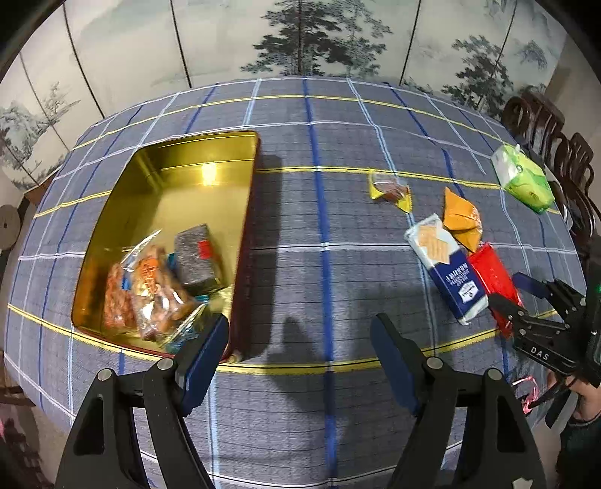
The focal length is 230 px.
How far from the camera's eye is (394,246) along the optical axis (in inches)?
8.83

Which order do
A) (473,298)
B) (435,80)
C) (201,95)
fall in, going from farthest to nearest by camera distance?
(435,80) → (201,95) → (473,298)

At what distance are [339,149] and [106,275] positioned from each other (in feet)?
1.089

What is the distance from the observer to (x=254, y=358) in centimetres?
17.6

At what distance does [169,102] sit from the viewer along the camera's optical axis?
385 millimetres

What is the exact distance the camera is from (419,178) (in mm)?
271

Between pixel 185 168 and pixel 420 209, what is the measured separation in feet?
1.011

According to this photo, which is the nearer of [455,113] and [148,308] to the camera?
[148,308]

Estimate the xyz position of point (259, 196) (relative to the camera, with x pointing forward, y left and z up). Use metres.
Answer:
(0.249, 0.045, 0.065)

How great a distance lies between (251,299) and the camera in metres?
0.198

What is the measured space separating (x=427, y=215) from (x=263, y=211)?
0.191 meters

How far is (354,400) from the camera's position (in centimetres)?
15.9

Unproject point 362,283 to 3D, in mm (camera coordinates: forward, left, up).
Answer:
(205, -57, -26)

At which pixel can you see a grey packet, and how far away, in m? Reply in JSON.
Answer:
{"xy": [197, 260], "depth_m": 0.184}

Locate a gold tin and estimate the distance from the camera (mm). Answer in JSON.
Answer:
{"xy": [169, 181], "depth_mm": 264}

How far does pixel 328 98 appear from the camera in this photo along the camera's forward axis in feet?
1.195

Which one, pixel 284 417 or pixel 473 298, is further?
pixel 473 298

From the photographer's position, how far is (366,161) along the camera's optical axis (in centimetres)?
28.0

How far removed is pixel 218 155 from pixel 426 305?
294 mm
